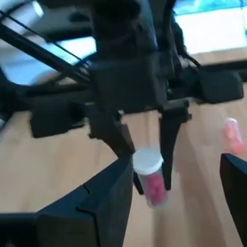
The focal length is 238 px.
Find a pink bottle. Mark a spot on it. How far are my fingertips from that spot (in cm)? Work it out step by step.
Where the fingertips would meet: at (181, 162), depth ≈ 10.9 cm
Pink bottle: at (152, 176), depth ≈ 19.5 cm
Forward = object depth − fingertip depth = 19.5 − 10.9 = 8.6 cm
Right of the fingertips ≈ -1.6 cm
Down from the fingertips ≈ 2.6 cm
Total distance = √(forward² + right² + down²) = √(8.6² + (-1.6)² + 2.6²) = 9.1 cm
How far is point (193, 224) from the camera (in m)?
0.305
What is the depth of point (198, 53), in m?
0.663
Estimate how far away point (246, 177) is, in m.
0.081
